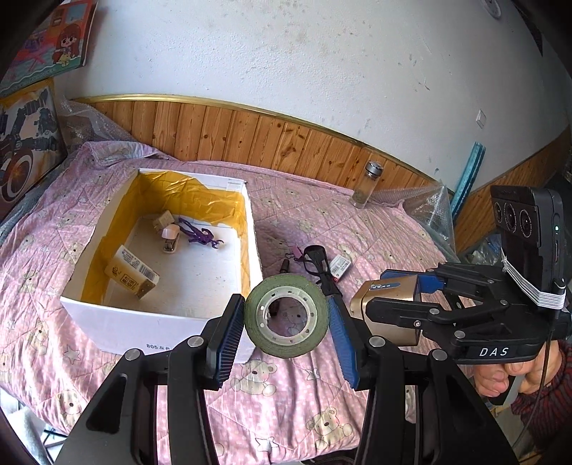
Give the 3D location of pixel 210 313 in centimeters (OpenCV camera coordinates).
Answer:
(-11.6, 10.9, 30.9)

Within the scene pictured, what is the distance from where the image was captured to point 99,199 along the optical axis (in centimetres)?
40.3

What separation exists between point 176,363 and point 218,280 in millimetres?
311

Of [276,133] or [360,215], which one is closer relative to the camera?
[276,133]

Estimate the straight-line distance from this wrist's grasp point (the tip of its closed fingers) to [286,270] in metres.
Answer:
0.29

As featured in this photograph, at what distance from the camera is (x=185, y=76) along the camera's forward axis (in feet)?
1.65

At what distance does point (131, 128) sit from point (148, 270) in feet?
2.08

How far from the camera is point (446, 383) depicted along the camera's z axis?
47 mm

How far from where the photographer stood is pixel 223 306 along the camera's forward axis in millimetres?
329

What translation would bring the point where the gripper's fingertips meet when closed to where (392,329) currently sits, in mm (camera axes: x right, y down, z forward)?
(77, 28, 5)

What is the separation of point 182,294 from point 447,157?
4.072ft

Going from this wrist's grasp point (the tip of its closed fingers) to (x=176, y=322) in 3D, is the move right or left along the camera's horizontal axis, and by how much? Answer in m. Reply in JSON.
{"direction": "left", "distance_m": 0.098}

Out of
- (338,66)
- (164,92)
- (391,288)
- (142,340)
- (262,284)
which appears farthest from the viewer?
(338,66)

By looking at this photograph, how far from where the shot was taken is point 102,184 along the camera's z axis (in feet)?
1.43

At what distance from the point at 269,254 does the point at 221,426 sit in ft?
1.10

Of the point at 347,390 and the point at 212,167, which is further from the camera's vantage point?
the point at 212,167

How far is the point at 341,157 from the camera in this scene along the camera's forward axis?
2.608 ft

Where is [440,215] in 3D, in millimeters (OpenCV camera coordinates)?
(833, -145, 962)

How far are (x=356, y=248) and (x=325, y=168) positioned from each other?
384 mm

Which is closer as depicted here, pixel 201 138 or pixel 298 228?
pixel 298 228

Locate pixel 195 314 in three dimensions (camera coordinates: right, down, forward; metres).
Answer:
(-0.136, 0.109, 0.299)

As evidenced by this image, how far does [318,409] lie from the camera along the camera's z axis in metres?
0.23

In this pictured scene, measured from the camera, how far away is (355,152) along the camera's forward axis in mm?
786

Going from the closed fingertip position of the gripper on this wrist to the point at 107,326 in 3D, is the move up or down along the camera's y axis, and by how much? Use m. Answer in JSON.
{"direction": "down", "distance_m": 0.051}

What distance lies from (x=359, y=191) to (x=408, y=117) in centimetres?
40.4

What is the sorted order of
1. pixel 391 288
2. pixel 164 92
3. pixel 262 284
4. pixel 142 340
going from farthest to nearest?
pixel 164 92 → pixel 142 340 → pixel 391 288 → pixel 262 284

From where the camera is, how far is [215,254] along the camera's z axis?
406 millimetres
